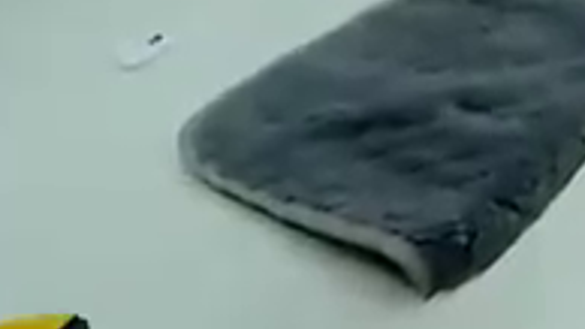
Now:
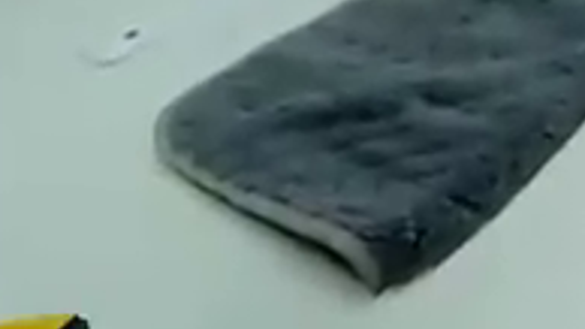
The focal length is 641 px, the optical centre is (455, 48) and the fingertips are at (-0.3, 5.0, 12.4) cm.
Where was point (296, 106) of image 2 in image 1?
[325, 115]
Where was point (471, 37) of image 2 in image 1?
[494, 46]
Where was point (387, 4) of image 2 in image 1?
[406, 15]
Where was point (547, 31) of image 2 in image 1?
[569, 39]
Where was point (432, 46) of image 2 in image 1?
[457, 55]
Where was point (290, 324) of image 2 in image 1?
out of view
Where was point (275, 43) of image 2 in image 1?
[297, 53]
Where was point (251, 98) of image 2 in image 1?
[276, 109]
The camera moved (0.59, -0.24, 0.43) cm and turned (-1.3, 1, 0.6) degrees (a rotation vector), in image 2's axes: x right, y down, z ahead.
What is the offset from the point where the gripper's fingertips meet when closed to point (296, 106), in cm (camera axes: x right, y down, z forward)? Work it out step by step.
Match in image 1: (325, 115)
Lens distortion: too large to triangulate
Depth by eye: about 27.0 cm
Right of the camera = (x - centre x) * depth / focal length = (296 - 455) * 27.0 / 641 = -6.7 cm
Down from the camera = (y - centre y) * depth / focal length = (106 - 48) * 27.0 / 641 = 2.4 cm
Offset = (right, down, depth) - fingertips = (-6.7, 2.4, 27.0) - (-0.3, 5.0, 12.4) = (-6.4, -2.6, 14.6) cm
Would closing now pinch that exact spot? no
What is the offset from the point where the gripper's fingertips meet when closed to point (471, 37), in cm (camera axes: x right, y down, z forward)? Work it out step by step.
Match in image 1: (494, 46)
Lens distortion: too large to triangulate
Depth by eye: about 31.2 cm
Right of the camera = (x - centre x) * depth / focal length = (471 - 455) * 31.2 / 641 = 0.8 cm
Down from the camera = (y - centre y) * depth / focal length = (37 - 48) * 31.2 / 641 = -0.5 cm
Offset = (right, down, depth) - fingertips = (0.8, -0.5, 31.2) - (-0.3, 5.0, 12.4) = (1.1, -5.5, 18.8) cm
Would closing now pinch that exact spot? no
